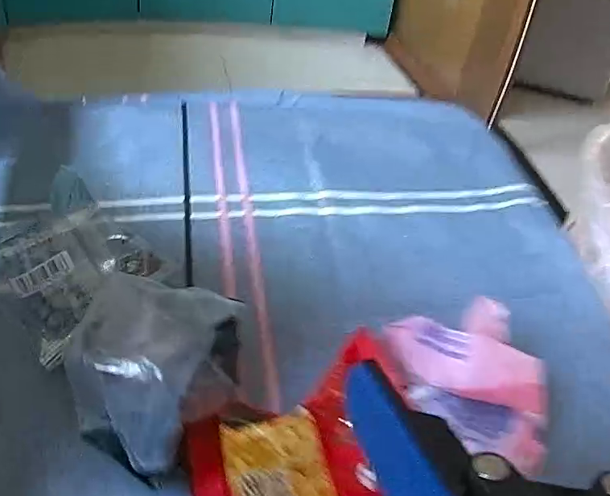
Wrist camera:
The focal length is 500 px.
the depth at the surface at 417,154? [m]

In camera coordinates, the surface at 417,154 has a depth of 0.34 meters.

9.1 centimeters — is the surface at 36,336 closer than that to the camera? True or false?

false

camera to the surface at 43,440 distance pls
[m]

The surface at 43,440 is at a depth of 0.16 meters.

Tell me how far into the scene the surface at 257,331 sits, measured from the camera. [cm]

Along the camera's viewing axis, the surface at 257,331 is 23 centimeters out.

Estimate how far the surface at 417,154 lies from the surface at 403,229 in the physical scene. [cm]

The actual distance between the surface at 403,229 and the surface at 417,154 is close to 8 centimeters.

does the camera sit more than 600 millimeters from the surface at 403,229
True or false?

false

